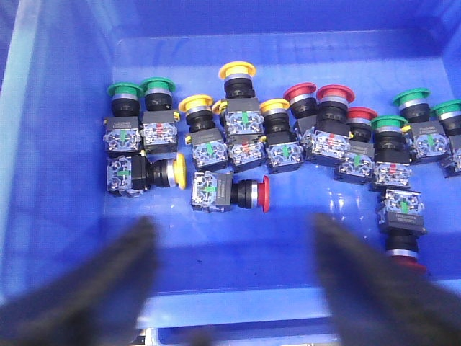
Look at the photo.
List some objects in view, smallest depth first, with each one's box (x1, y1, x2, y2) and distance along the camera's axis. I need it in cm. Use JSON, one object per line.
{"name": "blue plastic bin", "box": [0, 0, 461, 345], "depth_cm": 34.7}
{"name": "green push button switch", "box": [107, 82, 144, 98], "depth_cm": 36.8}
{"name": "green push button switch", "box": [371, 115, 408, 130], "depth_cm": 37.4}
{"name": "green push button switch", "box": [140, 77, 176, 92], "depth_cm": 37.6}
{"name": "green push button switch", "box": [393, 88, 431, 107], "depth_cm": 38.4}

